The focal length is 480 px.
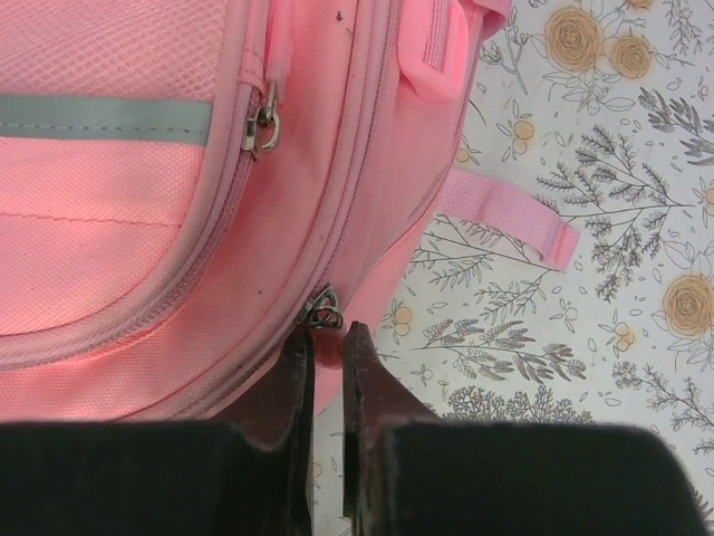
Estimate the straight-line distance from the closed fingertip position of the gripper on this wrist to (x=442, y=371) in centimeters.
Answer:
14.6

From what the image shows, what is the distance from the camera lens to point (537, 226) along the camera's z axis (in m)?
0.288

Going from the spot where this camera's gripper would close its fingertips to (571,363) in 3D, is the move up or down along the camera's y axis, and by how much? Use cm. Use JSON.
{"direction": "down", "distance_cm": 3.8}

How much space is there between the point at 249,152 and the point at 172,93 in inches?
0.77

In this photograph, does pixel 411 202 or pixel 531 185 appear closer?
pixel 411 202

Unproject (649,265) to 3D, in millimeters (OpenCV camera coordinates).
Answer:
(183, -2, 309)

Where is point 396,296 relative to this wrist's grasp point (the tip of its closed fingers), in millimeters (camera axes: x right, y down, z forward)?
(30, -4, 121)

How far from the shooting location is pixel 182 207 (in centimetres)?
10.3

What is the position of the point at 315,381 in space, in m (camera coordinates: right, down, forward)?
(-0.008, 0.023, 0.096)

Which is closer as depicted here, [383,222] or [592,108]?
[383,222]

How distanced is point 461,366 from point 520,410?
0.153 ft

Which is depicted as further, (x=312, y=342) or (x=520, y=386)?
(x=520, y=386)

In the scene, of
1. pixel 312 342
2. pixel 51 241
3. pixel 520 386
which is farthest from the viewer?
pixel 520 386

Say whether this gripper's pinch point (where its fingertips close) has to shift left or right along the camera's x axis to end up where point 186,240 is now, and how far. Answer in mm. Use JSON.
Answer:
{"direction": "left", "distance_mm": 29}

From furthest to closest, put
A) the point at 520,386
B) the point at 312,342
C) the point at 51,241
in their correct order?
1. the point at 520,386
2. the point at 312,342
3. the point at 51,241

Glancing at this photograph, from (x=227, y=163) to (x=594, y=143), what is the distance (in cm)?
26.7

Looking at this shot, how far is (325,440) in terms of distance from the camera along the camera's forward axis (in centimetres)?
12.2

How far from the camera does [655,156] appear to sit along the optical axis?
31.0 centimetres

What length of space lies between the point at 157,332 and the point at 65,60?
2.46 inches

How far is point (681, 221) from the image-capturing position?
31.5cm

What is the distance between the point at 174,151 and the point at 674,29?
34.4 cm

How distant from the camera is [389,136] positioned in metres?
0.126

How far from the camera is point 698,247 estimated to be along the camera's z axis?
0.318m

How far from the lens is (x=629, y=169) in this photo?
30.6 centimetres

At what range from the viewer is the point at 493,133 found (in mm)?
285

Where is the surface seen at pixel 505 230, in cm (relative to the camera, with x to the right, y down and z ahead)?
(8.6, -2.2, 28.4)
